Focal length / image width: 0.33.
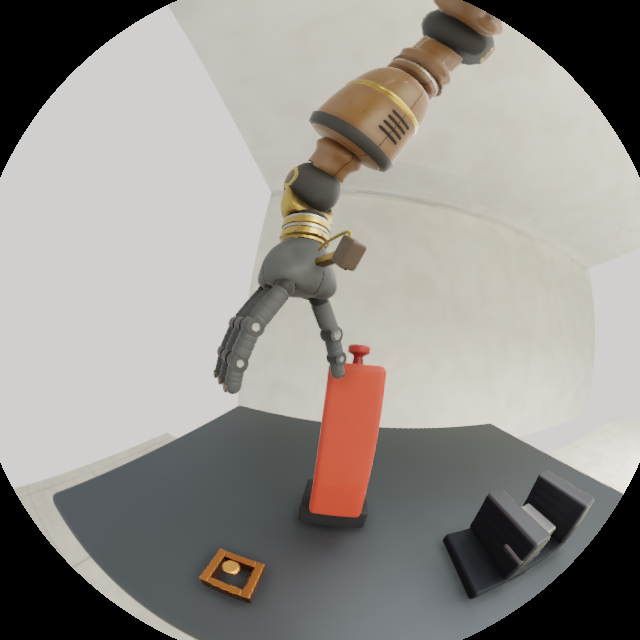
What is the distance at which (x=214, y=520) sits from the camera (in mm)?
223

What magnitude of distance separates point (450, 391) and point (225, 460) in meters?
2.290

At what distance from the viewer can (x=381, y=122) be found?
143 mm

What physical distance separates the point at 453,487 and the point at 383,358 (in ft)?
5.716

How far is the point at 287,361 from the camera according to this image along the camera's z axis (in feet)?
7.123

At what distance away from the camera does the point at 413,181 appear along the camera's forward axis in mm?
1871

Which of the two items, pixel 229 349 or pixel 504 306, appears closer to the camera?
pixel 229 349

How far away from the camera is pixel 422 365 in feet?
6.570

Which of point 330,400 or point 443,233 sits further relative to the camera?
point 443,233

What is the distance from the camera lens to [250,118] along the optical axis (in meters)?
1.209

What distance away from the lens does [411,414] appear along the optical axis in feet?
6.424

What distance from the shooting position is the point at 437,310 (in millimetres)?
2040

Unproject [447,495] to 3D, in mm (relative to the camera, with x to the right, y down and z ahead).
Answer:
(311, 428, 320)

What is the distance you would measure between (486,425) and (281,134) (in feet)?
8.783

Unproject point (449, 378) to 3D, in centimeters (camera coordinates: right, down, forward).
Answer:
(141.4, 63.9, 194.6)

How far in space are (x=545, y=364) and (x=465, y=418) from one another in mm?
1640

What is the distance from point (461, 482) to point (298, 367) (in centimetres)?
189.4

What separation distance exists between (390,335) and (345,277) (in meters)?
0.767

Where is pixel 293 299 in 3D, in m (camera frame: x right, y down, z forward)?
(-0.283, -0.219, 2.233)

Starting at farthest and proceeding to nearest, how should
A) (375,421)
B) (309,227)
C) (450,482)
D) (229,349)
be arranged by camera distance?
(450,482)
(375,421)
(309,227)
(229,349)

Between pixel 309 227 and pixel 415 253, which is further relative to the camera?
pixel 415 253

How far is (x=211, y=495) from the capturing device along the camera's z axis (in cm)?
29.1

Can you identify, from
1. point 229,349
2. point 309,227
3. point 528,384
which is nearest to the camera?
point 229,349
